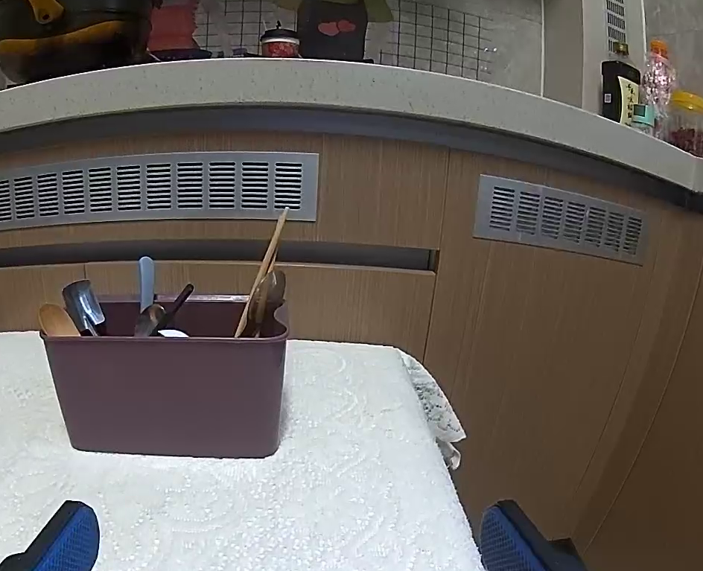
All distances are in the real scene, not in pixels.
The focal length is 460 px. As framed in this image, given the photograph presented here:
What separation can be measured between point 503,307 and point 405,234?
166 mm

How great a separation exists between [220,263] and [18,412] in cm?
28.5

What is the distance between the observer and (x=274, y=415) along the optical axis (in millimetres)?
329

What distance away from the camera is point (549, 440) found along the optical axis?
661 millimetres

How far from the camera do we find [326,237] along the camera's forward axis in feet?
1.75

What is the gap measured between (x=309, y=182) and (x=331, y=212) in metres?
0.04

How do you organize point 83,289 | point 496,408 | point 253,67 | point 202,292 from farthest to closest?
point 496,408 → point 202,292 → point 253,67 → point 83,289

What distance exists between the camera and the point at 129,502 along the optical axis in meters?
0.26

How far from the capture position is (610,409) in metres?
0.66

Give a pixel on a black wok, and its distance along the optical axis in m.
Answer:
(68, 24), 0.541 m

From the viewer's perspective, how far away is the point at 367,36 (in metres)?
0.97

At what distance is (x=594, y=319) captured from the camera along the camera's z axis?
23.86 inches

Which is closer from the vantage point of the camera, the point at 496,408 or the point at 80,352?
the point at 80,352

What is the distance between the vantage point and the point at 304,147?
502mm

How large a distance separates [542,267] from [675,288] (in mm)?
260

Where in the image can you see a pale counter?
(217, 87)

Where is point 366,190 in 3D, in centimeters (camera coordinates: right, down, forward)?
(1.8, -11.0, 52.3)

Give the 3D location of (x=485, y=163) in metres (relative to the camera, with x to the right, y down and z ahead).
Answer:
(0.163, -0.152, 0.529)

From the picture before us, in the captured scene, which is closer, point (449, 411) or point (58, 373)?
point (58, 373)
